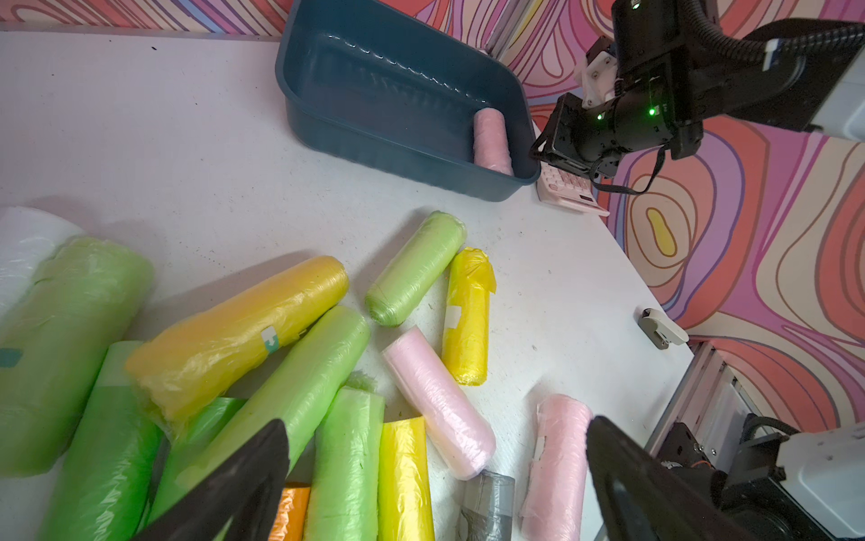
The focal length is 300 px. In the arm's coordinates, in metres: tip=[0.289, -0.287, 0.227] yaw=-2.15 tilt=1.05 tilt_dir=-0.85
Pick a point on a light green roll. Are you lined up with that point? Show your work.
Light green roll: pixel (403, 282)
Spot straight below the gripper: (339, 444)
Offset right in the picture ≈ 0.043 m
Offset up in the picture ≈ 0.133 m
Picture right, in the arm's axes = (cos(yaw), sin(yaw)) = (cos(-2.15), sin(-2.15)) = (-0.547, -0.837)
Picture up, in the arm's axes = (-sin(yaw), cos(yaw)) = (0.837, -0.547)
Move = offset right × picture right + offset up × picture up = 0.043 × (-0.547, -0.837) + 0.133 × (0.837, -0.547) = (0.088, -0.109) m
New position = tip + move = (0.289, -0.287) + (0.088, -0.109) = (0.377, -0.396) m
Distance to move = √(0.088² + (-0.109)²) = 0.140 m
Lined up (within 0.02 m)? 0.140 ≥ 0.02, so no
